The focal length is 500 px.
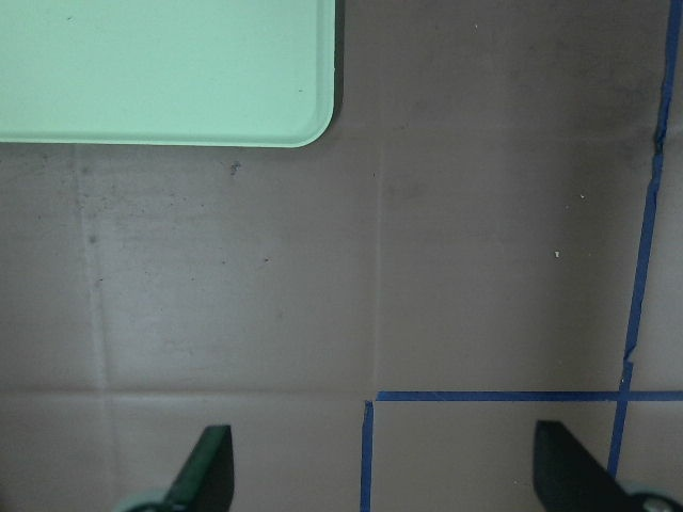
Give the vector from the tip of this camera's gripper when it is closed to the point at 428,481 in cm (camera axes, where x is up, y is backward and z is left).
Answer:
(-16.2, -32.3, -7.1)

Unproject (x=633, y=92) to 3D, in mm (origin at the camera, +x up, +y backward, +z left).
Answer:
(135, -406, -238)

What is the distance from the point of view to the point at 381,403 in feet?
1.522

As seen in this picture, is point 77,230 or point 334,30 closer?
point 334,30

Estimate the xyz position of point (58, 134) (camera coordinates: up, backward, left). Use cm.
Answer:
(9.9, -40.6, 23.4)

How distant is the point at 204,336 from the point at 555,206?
1.079ft

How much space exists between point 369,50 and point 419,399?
12.20 inches

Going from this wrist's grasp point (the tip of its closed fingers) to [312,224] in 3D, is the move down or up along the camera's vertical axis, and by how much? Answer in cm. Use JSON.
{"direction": "up", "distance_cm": 8.5}

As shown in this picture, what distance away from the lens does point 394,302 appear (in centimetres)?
44.3

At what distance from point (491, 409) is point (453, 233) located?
0.174 metres

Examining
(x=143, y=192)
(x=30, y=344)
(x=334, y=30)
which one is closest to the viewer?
(x=334, y=30)

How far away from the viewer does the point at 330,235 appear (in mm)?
429

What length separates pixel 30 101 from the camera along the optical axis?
401 millimetres

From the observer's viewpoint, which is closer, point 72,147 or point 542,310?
point 72,147

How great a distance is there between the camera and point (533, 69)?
40.1 cm

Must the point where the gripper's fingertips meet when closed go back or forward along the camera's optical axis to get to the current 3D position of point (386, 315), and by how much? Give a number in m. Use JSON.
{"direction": "forward", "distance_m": 0.286}

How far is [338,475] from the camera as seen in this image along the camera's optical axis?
480 mm

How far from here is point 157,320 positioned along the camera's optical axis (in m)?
0.444

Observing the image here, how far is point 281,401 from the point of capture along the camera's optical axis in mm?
463

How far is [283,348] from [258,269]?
3.01 inches

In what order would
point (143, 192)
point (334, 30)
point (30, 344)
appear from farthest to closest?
point (30, 344) → point (143, 192) → point (334, 30)

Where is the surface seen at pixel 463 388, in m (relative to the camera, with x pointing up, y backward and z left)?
(-0.124, -0.462, -0.111)

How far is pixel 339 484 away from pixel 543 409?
0.682ft

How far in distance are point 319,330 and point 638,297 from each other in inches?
11.34

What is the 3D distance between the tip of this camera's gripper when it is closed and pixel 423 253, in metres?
0.286

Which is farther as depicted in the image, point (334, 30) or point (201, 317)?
point (201, 317)

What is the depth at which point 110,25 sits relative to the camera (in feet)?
1.275
